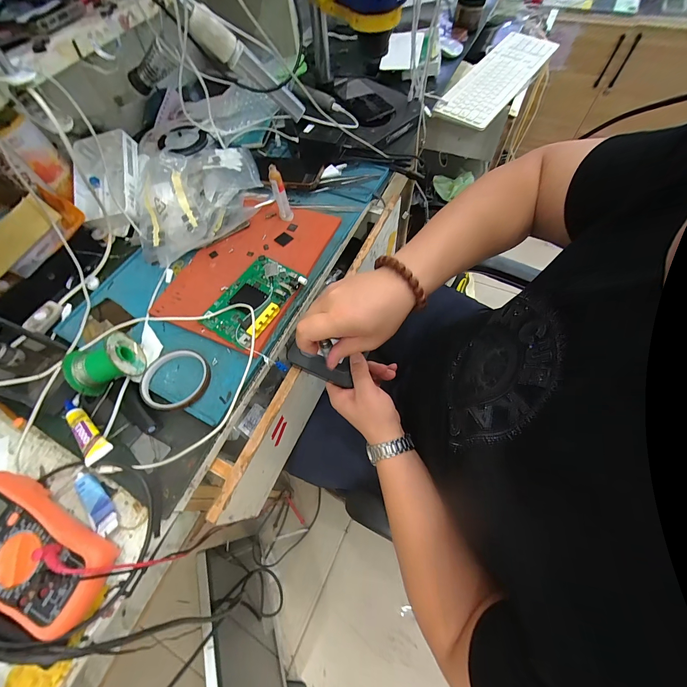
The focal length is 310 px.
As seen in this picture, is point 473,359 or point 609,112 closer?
point 473,359

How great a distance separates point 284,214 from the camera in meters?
0.542

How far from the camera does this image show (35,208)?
458mm

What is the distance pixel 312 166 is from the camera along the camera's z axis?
0.622m

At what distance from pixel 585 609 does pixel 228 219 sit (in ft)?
2.183

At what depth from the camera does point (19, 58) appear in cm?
39.3

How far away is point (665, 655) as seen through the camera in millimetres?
248

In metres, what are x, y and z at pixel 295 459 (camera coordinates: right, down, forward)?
(-0.084, 0.206, 0.542)

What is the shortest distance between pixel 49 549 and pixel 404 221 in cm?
84.9

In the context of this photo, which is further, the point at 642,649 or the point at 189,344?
the point at 189,344

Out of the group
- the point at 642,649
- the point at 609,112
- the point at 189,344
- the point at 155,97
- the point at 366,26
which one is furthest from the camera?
the point at 609,112

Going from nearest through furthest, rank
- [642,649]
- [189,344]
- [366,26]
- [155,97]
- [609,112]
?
1. [642,649]
2. [189,344]
3. [366,26]
4. [155,97]
5. [609,112]

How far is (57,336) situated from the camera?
469mm

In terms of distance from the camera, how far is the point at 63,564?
29.2 centimetres

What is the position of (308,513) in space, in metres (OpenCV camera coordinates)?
(-0.114, 0.555, 0.999)

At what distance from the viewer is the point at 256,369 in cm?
42.4

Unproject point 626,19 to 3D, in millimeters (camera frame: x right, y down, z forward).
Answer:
(991, -1132, 1071)

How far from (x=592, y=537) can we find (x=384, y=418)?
24.5cm

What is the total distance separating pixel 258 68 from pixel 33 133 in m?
0.379

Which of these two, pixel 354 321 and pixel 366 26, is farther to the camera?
pixel 366 26

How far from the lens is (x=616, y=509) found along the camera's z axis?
32.1 cm

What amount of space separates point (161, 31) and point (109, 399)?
0.606 meters

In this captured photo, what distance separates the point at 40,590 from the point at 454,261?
1.803 feet
